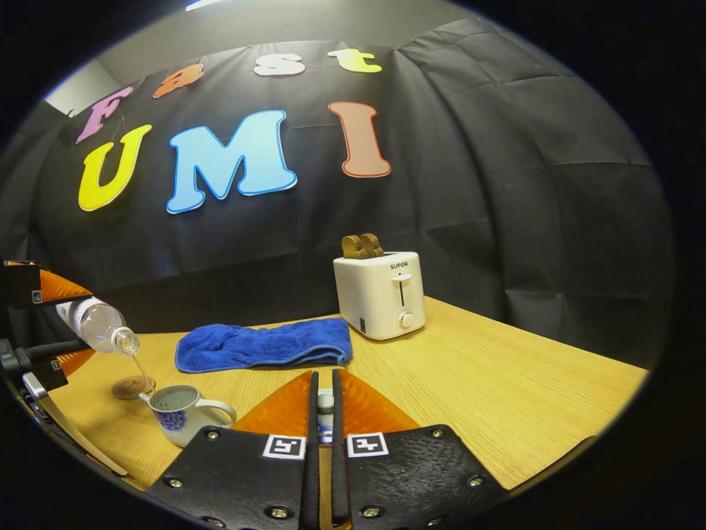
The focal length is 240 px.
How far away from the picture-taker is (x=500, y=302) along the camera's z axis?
1.882ft

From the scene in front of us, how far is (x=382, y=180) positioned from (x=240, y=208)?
16.57 inches

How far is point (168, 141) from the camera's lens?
1.539ft

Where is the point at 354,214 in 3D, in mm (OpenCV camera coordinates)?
(5, -162, 652)

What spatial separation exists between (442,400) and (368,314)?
0.232 metres

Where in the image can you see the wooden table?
(512, 397)

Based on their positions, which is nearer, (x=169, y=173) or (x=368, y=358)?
(x=368, y=358)

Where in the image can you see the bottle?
[96, 324]

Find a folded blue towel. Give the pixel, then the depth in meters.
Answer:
[263, 344], 0.394 meters

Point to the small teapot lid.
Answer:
(326, 400)

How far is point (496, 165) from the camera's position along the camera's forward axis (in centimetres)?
51.2

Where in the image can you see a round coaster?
[129,386]

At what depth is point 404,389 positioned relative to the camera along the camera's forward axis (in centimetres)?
25.3

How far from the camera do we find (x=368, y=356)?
1.189 ft

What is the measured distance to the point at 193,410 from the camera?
0.448 ft

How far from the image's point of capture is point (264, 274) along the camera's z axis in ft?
1.933

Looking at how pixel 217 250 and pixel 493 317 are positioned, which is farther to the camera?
pixel 493 317

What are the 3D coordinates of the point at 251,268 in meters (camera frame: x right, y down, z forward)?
(-0.265, 0.009, 0.578)

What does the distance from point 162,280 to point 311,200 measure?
0.503 m

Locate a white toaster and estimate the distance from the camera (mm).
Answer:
(379, 294), 405 mm

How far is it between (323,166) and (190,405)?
66.7 cm

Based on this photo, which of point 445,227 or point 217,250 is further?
point 445,227

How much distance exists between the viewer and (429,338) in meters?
0.397
